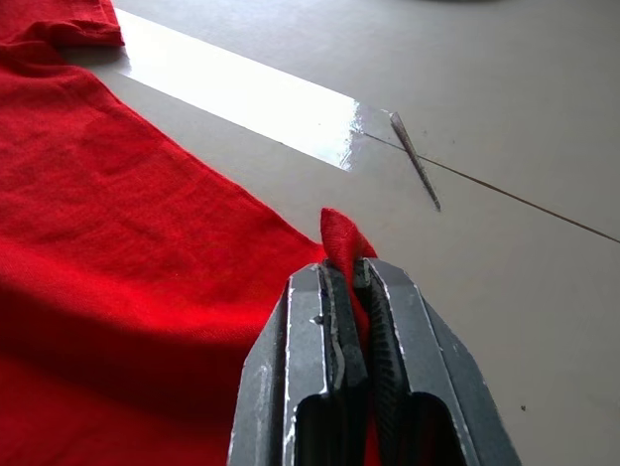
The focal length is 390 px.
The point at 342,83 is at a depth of 0.23 m.
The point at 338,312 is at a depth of 0.07 m.
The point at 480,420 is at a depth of 0.06 m.
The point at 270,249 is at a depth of 0.15 m.
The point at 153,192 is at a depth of 0.17 m.
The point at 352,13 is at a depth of 0.29 m.
